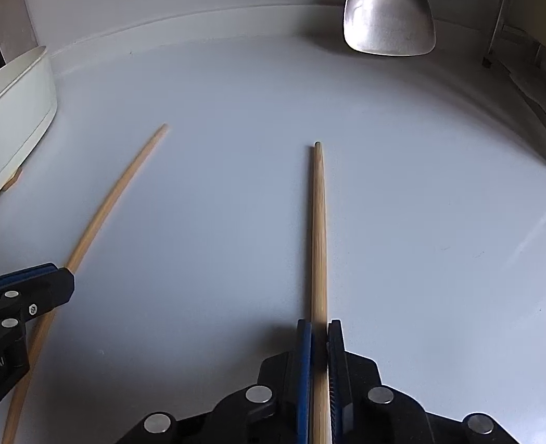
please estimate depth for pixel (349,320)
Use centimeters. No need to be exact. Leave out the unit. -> 13
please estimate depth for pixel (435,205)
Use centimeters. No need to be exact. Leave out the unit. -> 16
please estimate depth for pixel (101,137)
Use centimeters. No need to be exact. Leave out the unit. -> 24
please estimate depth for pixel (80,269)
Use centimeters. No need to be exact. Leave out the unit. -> 16
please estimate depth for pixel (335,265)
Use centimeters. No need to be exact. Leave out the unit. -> 14
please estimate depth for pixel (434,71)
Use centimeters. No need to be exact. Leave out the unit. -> 27
